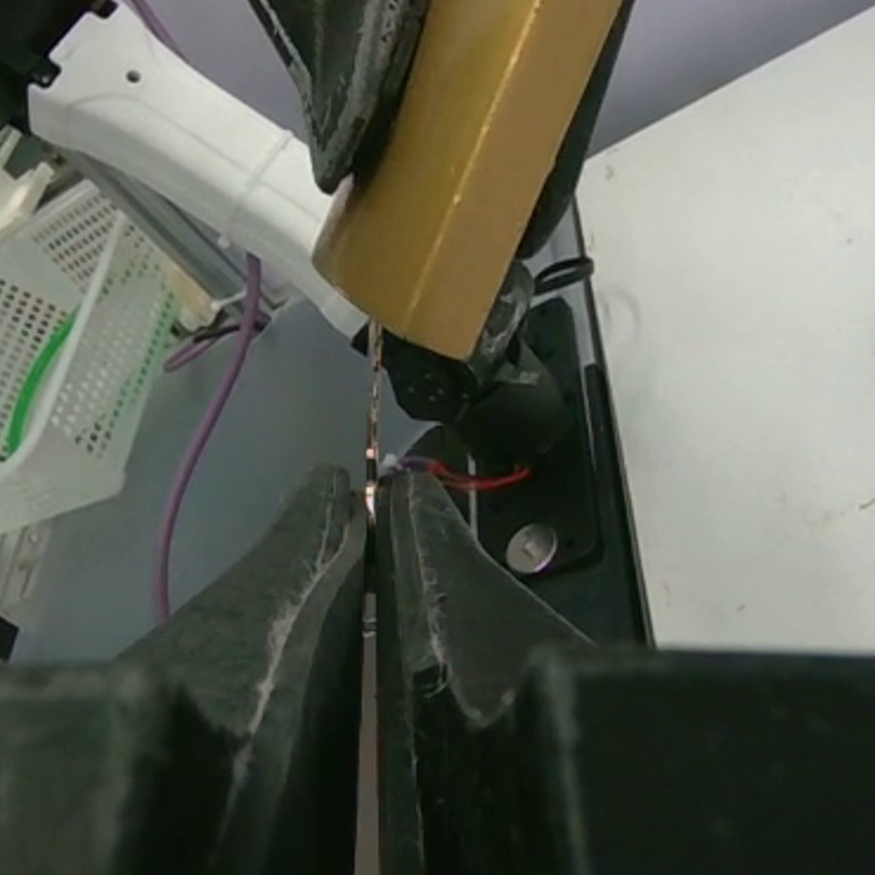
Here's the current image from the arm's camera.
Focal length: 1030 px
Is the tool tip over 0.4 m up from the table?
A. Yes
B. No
B

